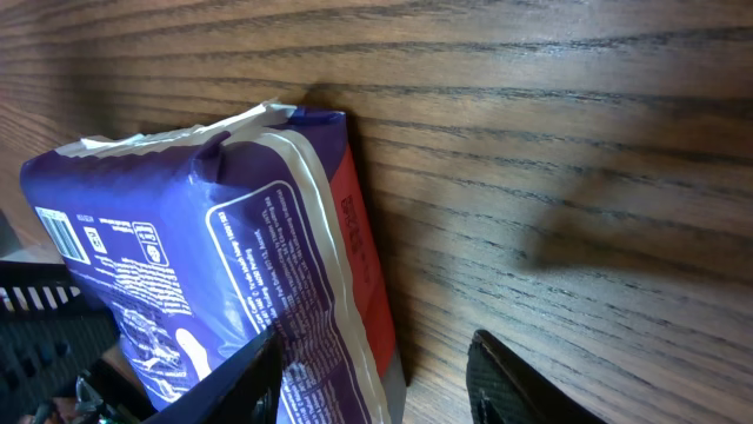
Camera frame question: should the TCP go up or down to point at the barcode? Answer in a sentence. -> Per the wrist feed, pointing the jaws at the barcode needs a move up.
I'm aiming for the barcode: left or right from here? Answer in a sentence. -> The barcode is positioned to the gripper's left.
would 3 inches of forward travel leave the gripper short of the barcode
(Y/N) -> N
